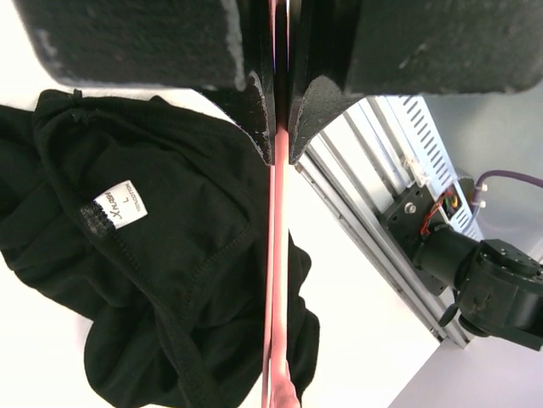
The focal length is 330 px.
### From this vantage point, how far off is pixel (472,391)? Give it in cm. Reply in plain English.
It's 55.4 cm away.

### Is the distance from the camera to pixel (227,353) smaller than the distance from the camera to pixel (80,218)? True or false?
false

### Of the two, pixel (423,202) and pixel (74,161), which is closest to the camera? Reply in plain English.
It's pixel (74,161).

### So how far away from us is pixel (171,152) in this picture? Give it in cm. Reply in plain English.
Close to 20.8 cm.

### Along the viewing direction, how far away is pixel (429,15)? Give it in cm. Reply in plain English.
Maybe 2.9 cm.

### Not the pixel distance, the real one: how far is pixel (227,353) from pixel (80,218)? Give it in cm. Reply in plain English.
Best guess: 17.8 cm.

